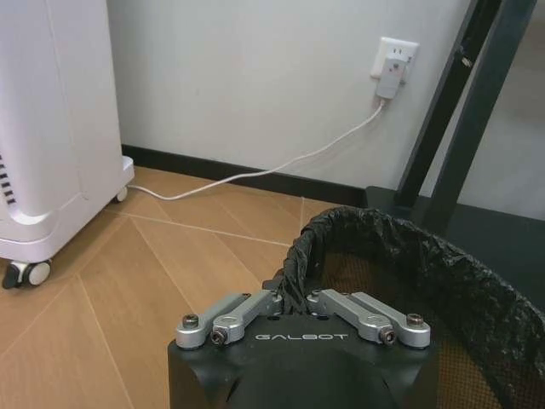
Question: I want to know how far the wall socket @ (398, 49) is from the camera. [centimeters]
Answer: The wall socket @ (398, 49) sits about 73.5 cm away.

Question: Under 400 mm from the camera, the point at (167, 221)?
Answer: no

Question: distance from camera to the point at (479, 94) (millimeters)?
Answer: It's 524 mm away.

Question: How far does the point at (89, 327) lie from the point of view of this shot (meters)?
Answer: 0.526 m or so.

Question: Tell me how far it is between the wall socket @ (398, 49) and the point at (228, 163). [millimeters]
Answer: roughly 504 mm

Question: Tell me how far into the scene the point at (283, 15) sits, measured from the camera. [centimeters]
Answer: It's roughly 73.6 cm from the lens.

